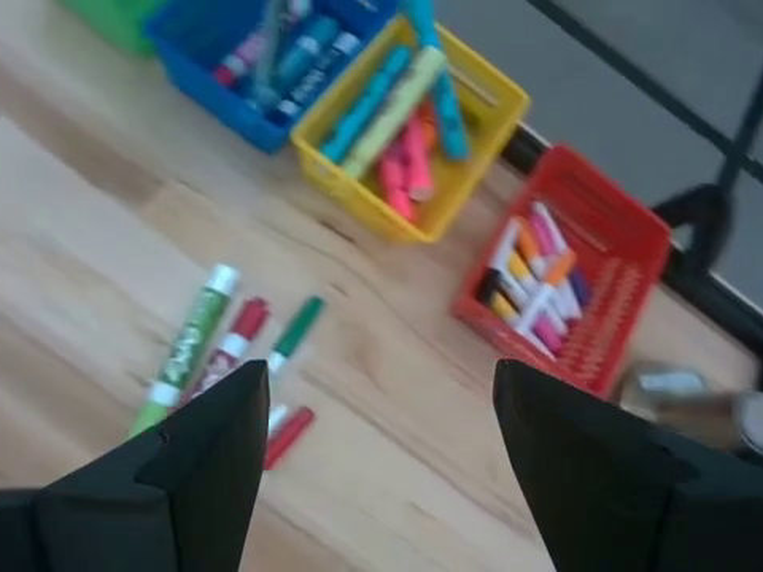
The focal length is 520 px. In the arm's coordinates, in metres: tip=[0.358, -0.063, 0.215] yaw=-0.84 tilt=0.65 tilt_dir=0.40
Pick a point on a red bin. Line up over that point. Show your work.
Red bin: pixel (557, 272)
Where the gripper would land: (262, 406)
Gap right in the picture ~ 0.213 m
Gap up in the picture ~ 0.099 m
Picture right, in the arm's axes = (cos(yaw), sin(yaw)) = (cos(-0.84), sin(-0.84)) = (0.667, -0.745)
Picture up, in the arm's axes = (-sin(yaw), cos(yaw)) = (0.745, 0.667)
Move = gap right * picture right + gap up * picture up = 0.213 * (0.667, -0.745) + 0.099 * (0.745, 0.667) = (0.216, -0.093) m
Goal = tip + move = (0.358, -0.063) + (0.216, -0.093) = (0.574, -0.156) m
Distance to move = sqrt(0.216**2 + (-0.093)**2) = 0.235 m
Lined up before moving (within 0.02 m)? 0.235 >= 0.02, so no
